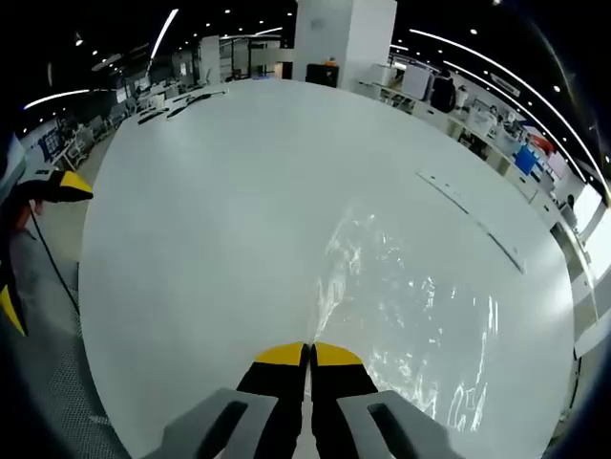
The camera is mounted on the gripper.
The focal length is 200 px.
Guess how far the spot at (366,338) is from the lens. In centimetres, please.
15.6 centimetres
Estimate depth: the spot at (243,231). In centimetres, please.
21.5 centimetres
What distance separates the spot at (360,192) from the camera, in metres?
0.277 metres
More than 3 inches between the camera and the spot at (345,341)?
yes
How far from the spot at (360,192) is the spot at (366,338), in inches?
7.9 inches
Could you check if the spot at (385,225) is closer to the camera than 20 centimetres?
no
